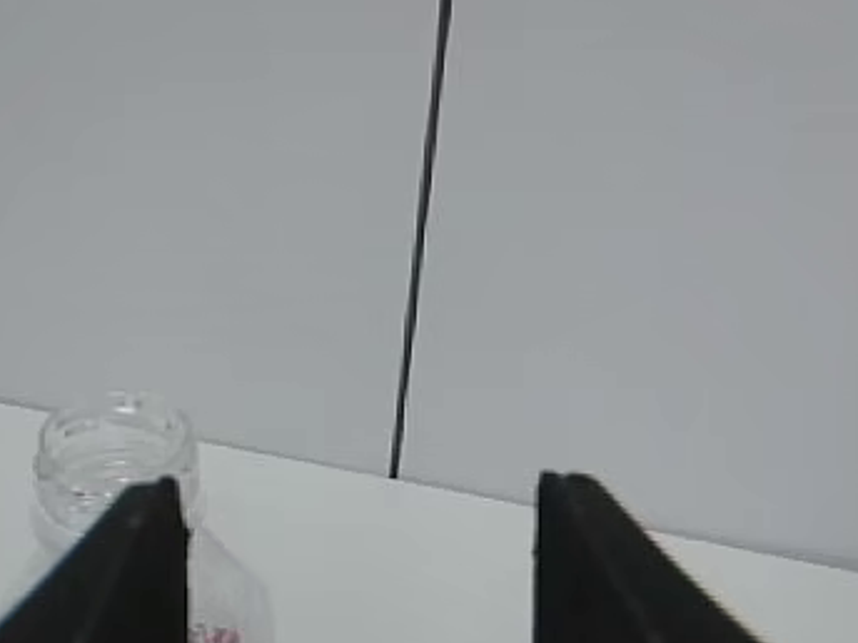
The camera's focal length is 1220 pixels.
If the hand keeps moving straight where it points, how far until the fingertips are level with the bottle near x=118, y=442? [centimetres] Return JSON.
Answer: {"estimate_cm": 9.5}
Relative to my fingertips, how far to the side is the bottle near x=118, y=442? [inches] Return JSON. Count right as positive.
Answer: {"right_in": -1.7}
